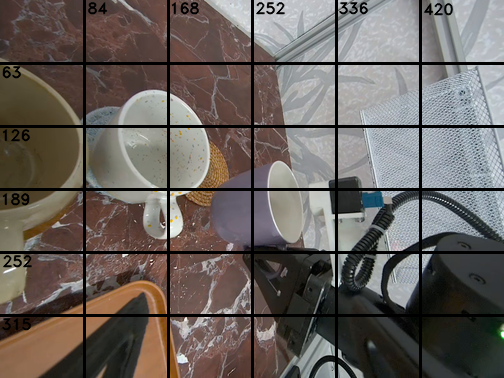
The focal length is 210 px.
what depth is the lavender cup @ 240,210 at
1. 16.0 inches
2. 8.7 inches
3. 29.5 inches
2.
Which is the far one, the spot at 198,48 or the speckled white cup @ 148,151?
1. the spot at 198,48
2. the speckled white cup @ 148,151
1.
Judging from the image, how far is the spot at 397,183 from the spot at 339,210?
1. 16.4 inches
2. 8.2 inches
1.
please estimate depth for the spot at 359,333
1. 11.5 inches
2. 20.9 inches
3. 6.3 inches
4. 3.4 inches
4.
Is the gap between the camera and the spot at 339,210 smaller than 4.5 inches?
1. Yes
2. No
2.
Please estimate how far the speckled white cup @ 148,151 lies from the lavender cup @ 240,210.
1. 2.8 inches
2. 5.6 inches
2.
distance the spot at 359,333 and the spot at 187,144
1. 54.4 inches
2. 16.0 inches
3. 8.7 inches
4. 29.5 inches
3.
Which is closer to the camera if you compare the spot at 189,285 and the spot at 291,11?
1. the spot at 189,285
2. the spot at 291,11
1.
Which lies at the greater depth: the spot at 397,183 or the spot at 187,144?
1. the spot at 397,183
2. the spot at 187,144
1.
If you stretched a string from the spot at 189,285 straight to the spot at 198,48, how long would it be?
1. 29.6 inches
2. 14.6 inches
2.
